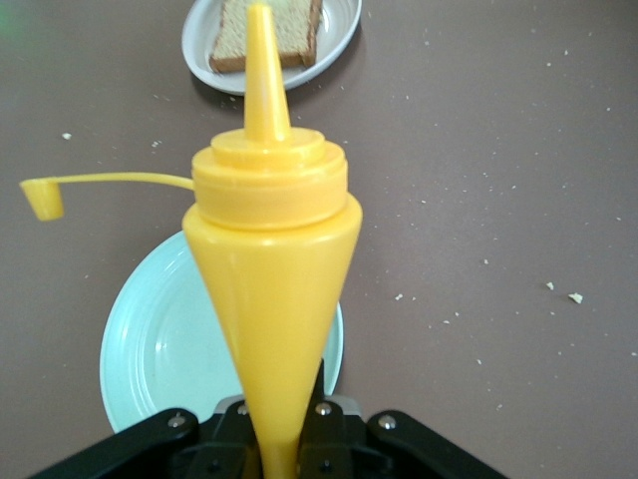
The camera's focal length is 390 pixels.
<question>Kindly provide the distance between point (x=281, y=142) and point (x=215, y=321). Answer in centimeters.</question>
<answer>26.4 centimeters</answer>
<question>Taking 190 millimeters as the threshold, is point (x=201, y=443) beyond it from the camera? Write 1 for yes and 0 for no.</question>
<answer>0</answer>
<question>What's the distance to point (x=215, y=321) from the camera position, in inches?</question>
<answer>12.7 inches</answer>
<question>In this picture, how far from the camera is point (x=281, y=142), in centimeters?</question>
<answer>8.6 centimeters</answer>
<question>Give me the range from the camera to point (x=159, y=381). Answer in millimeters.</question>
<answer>311 millimeters</answer>
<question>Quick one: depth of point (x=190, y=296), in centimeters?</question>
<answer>33.3 centimeters</answer>
